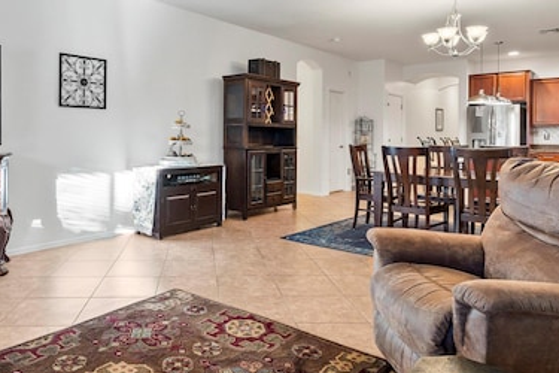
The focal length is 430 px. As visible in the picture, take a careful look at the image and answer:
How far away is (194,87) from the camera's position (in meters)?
5.35

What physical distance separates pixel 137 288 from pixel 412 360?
1.93m

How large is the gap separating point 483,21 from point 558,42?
2.32m

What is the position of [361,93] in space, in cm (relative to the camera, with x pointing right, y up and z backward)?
(164, 195, -902)

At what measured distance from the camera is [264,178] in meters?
6.01

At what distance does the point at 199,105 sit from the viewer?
544 cm

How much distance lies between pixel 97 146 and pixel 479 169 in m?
3.59

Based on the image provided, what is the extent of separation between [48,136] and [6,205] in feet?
2.98

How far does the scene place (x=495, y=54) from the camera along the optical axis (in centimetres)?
827

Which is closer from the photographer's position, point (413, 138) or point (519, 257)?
point (519, 257)

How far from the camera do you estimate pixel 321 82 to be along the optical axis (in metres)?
7.88

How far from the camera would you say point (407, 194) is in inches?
176

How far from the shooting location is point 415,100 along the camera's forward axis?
10.9m

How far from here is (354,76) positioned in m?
8.86

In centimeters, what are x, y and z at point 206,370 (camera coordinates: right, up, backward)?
(-35, -83, -204)

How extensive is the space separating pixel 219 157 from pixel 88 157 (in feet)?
6.49

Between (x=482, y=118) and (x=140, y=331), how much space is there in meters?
7.88

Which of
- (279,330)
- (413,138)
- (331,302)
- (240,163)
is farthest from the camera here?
(413,138)

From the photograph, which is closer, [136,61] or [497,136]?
[136,61]

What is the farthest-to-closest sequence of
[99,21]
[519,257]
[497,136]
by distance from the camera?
[497,136], [99,21], [519,257]

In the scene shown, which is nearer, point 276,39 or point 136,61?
point 136,61

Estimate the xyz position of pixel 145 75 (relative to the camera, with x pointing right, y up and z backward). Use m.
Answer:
(-1.55, 1.28, -4.71)

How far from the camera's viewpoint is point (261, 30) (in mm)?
6222
